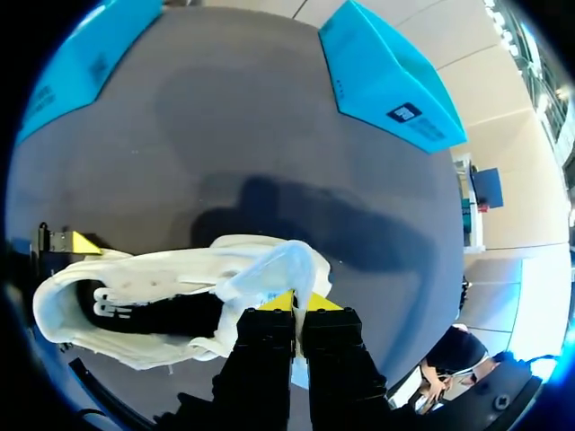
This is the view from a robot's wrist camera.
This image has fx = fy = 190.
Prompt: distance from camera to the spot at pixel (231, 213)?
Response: About 19.5 cm.

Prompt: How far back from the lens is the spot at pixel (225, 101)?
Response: About 19.7 cm.

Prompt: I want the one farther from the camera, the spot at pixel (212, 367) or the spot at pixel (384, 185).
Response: The spot at pixel (384, 185).

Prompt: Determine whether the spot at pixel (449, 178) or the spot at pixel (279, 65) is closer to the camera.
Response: The spot at pixel (279, 65).

